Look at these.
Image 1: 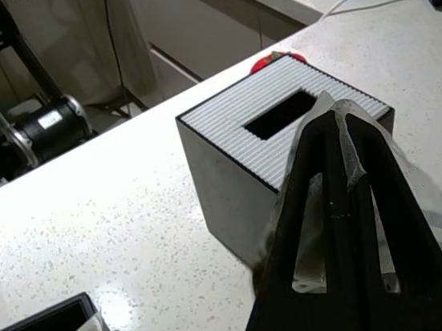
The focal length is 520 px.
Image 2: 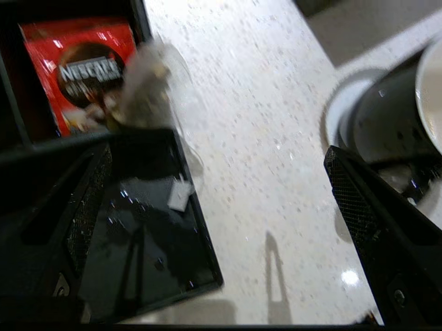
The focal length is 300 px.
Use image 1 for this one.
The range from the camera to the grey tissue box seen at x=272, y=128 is 44.7 cm.
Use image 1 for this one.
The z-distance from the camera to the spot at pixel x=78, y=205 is 61.0 cm.
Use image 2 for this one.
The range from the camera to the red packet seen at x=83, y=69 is 18.6 cm.
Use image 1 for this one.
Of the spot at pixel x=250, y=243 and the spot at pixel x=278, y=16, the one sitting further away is the spot at pixel x=278, y=16.
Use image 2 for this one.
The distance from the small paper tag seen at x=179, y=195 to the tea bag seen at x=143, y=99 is 8.8 cm.
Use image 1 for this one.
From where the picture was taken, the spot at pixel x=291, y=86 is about 45.6 cm away.
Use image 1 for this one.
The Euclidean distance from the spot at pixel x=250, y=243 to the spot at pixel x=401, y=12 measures 51.0 cm.
